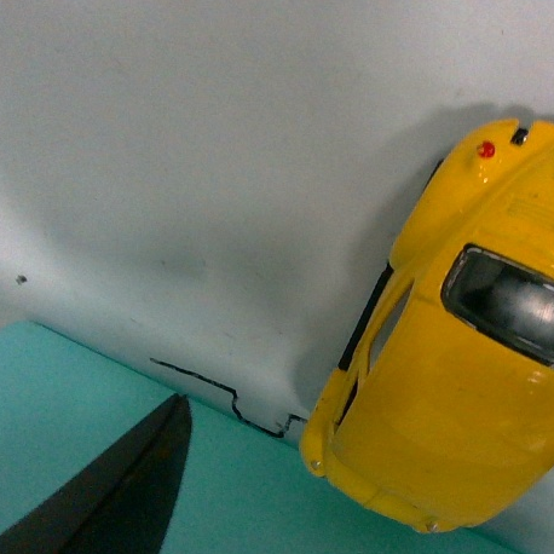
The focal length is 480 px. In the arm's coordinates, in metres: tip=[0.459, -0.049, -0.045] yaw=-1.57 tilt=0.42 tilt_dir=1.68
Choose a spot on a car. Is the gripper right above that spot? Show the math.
Car: pixel (506, 332)
Going straight down, the gripper lands at: (366, 397)
Gap right in the picture ≈ 0.022 m
Gap up in the picture ≈ 0.029 m
Picture right, in the arm's axes = (cos(yaw), sin(yaw)) = (cos(-1.57), sin(-1.57)) = (0.001, -1.000)
Picture up, in the arm's axes = (-sin(yaw), cos(yaw)) = (1.000, 0.001)
Move = gap right × picture right + gap up × picture up = 0.022 × (0.001, -1.000) + 0.029 × (1.000, 0.001) = (0.029, -0.022) m
Target = tip + move = (0.459, -0.049) + (0.029, -0.022) = (0.488, -0.071) m
Distance to move = √(0.029² + (-0.022)²) = 0.036 m
Lined up (within 0.02 m)? 0.036 ≥ 0.02, so no
